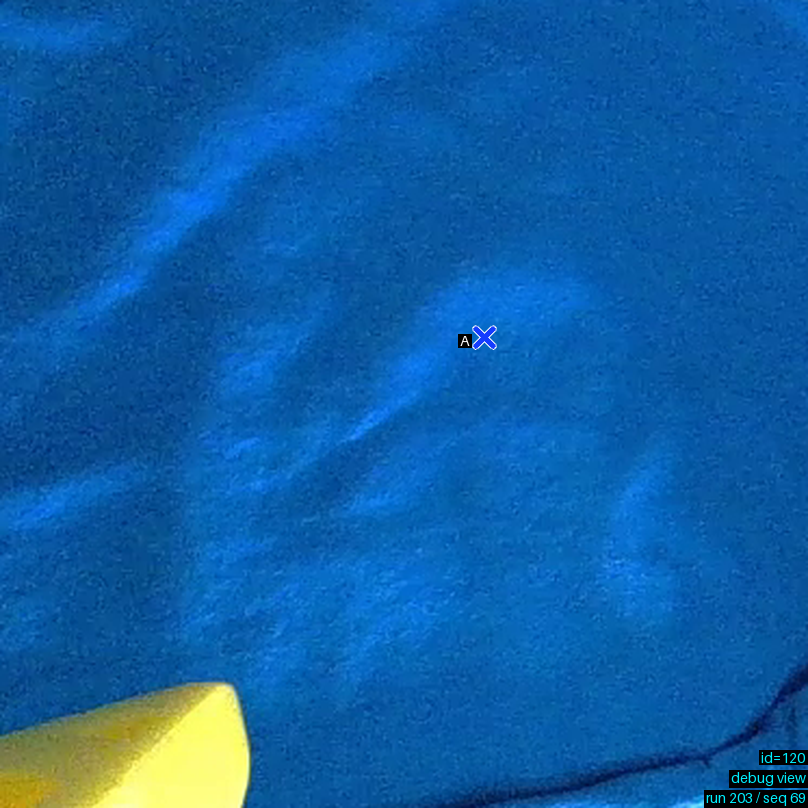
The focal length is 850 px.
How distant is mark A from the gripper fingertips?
12.0 cm
